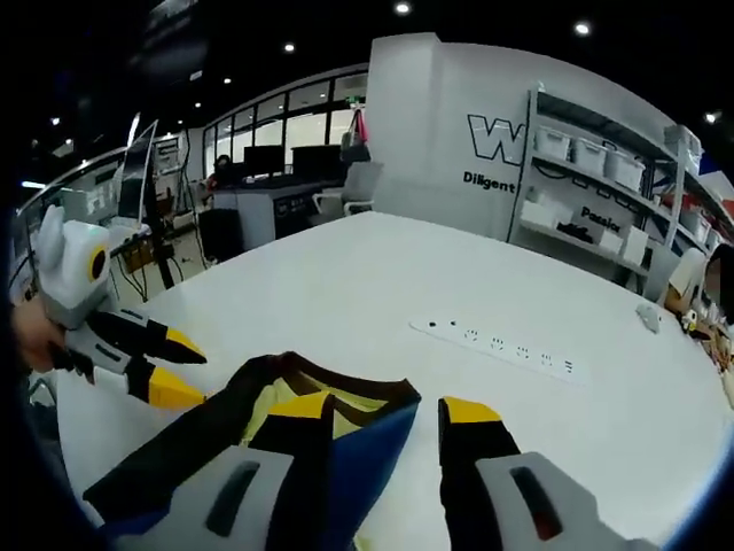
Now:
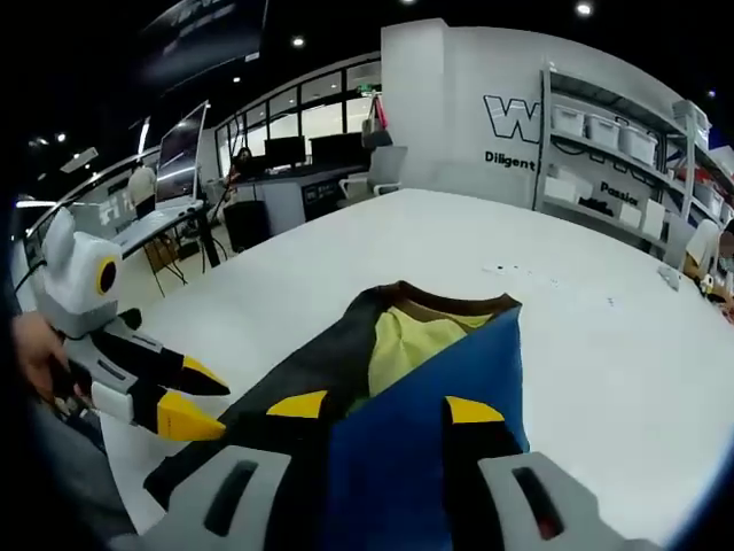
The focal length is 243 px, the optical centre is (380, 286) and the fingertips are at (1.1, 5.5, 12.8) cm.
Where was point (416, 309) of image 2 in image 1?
[304, 381]
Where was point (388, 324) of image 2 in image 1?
[267, 399]
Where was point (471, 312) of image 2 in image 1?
[367, 393]
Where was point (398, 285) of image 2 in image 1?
[284, 356]
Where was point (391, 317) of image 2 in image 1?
[273, 391]
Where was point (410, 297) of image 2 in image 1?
[300, 368]
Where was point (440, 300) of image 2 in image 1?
[334, 375]
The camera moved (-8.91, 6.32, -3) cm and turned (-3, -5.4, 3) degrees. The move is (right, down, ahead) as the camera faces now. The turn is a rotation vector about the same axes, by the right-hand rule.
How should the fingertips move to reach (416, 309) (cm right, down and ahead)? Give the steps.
Same point in image 1: (304, 381)
Lens distortion: too large to triangulate
Depth by eye ≈ 26.1 cm
Right of the camera = (x − centre x) × depth ÷ focal length = (416 − 380) × 26.1 ÷ 243 = 3.9 cm
Down from the camera = (y − centre y) × depth ÷ focal length = (309 − 286) × 26.1 ÷ 243 = 2.5 cm
Offset = (right, down, depth) − fingertips = (3.9, 2.5, 26.1) − (1.1, 5.5, 12.8) = (2.8, -3.0, 13.3) cm
Is that point where the fingertips would close? no
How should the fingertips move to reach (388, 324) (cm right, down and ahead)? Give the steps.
Same point in image 1: (267, 399)
Lens distortion: too large to triangulate
Depth by eye ≈ 23.6 cm
Right of the camera = (x − centre x) × depth ÷ focal length = (388 − 380) × 23.6 ÷ 243 = 0.8 cm
Down from the camera = (y − centre y) × depth ÷ focal length = (324 − 286) × 23.6 ÷ 243 = 3.7 cm
Offset = (right, down, depth) − fingertips = (0.8, 3.7, 23.6) − (1.1, 5.5, 12.8) = (-0.3, -1.8, 10.8) cm
Is that point where the fingertips would close? no
